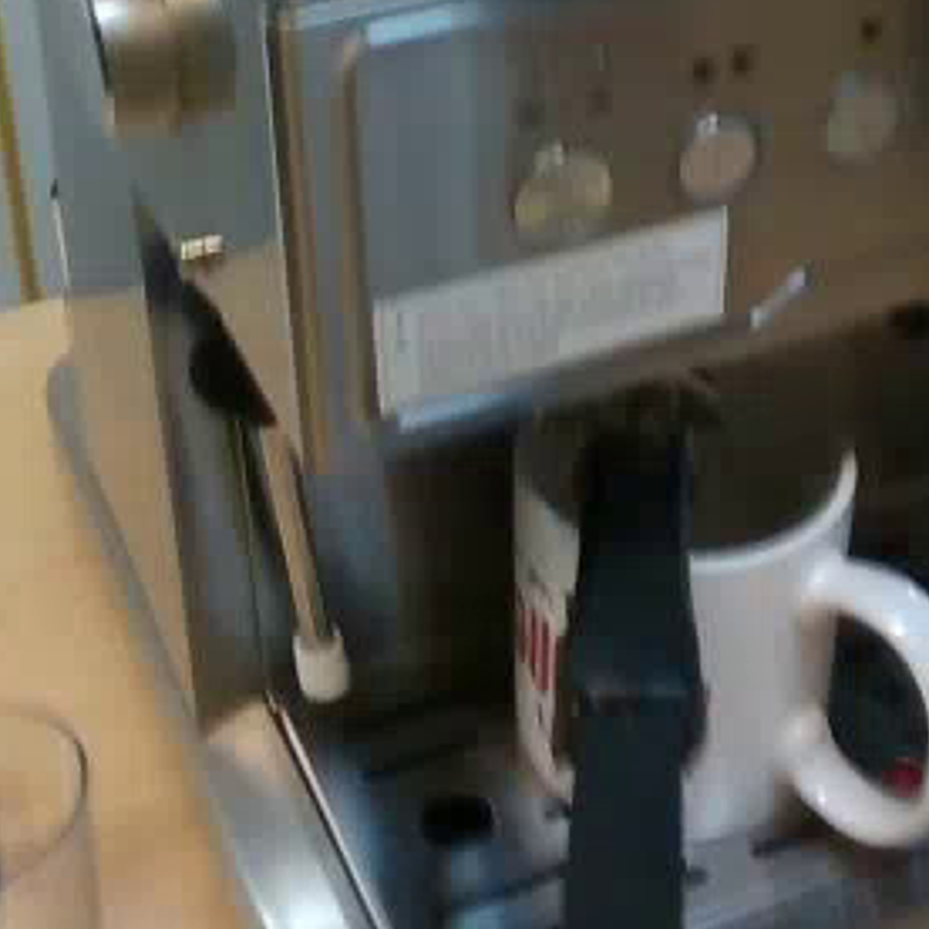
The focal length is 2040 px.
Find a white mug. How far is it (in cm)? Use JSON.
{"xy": [769, 590], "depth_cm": 45.9}
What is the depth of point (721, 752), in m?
0.486
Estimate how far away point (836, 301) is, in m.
0.396
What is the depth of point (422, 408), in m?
0.364
